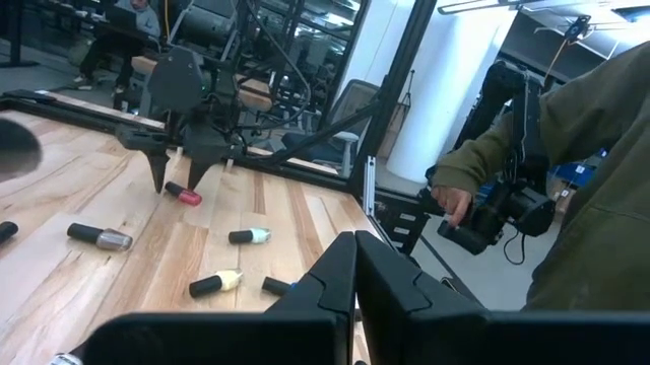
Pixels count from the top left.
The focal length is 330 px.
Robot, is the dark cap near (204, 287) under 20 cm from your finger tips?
No.
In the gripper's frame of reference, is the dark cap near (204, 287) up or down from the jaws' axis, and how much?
16.6 cm down.
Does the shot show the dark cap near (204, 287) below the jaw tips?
Yes.
